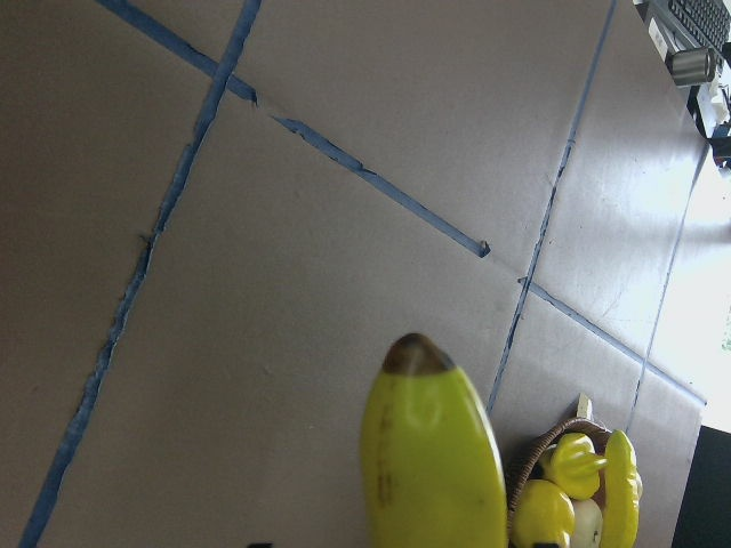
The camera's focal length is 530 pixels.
[request] The spot at pixel (240,182) is less than 20in from camera, true?
(A) Yes
(B) No
[reply] A
[request] What depth does the camera see the spot at pixel (35,206) at?
(A) 16.7in
(B) 10.5in
[reply] B
[request] Please estimate how far the spot at pixel (383,50) lies from the spot at pixel (240,182).
(A) 6.4in
(B) 3.1in
[reply] A
[request] Work out how far the spot at pixel (407,91) is from the spot at pixel (202,216).
(A) 2.6in
(B) 4.6in
(C) 14.0in
(D) 8.0in
[reply] D
